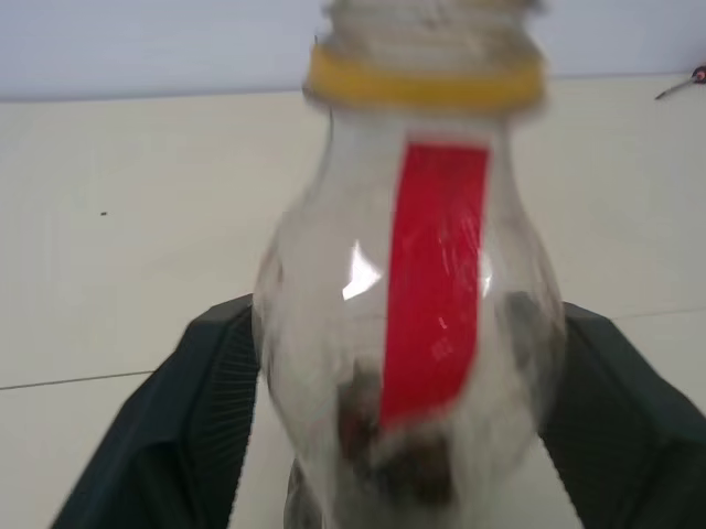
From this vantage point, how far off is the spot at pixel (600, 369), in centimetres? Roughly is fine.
7 cm

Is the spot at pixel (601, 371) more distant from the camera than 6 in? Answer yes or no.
No

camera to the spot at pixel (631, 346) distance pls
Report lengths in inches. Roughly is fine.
3 in

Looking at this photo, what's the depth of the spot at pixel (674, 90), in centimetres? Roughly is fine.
52 cm

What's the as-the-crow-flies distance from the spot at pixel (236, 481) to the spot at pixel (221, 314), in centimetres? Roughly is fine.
3 cm

